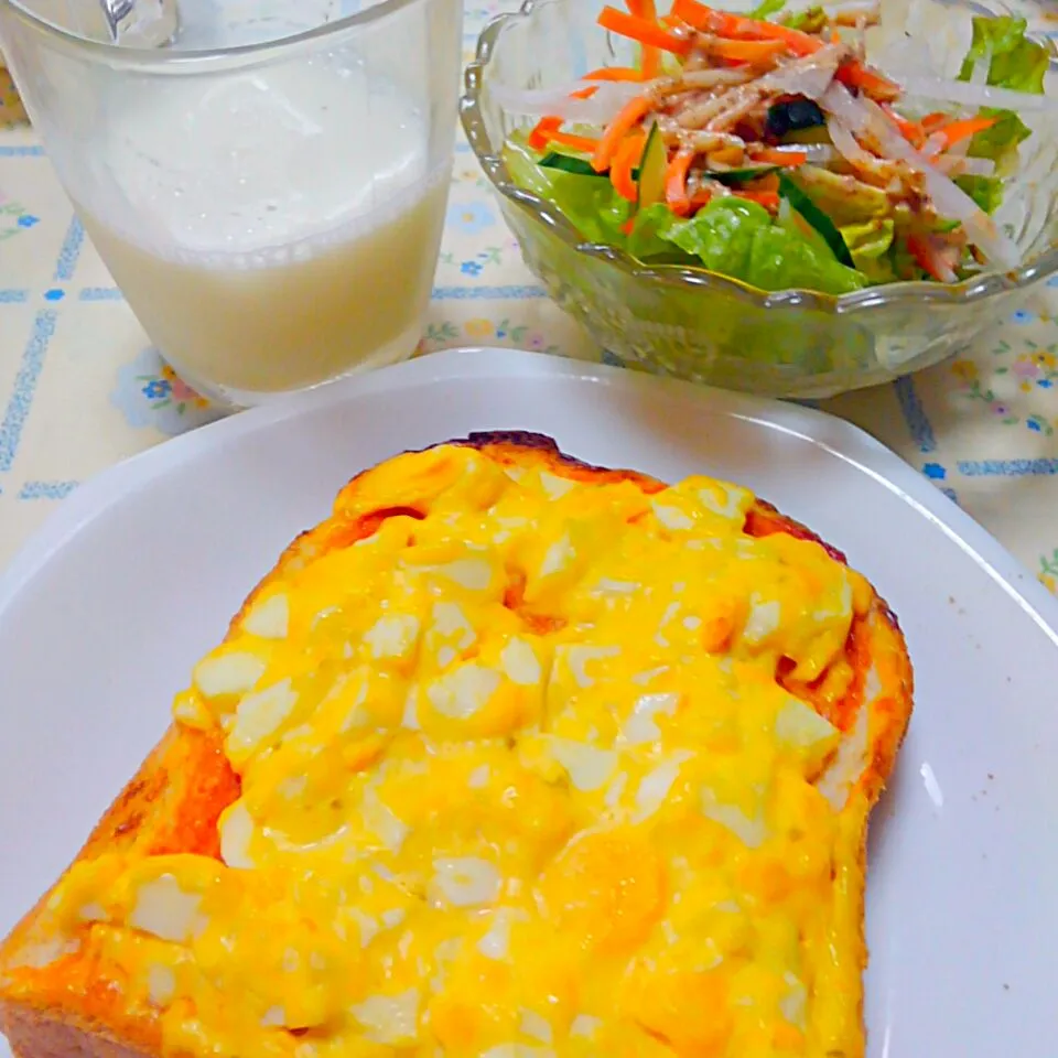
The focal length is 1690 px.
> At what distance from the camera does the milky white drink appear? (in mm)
Approx. 361 mm.
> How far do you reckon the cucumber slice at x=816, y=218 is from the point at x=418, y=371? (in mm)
Approx. 95 mm.
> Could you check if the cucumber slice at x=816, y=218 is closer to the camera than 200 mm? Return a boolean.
False
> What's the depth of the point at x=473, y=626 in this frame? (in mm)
Approx. 306 mm.
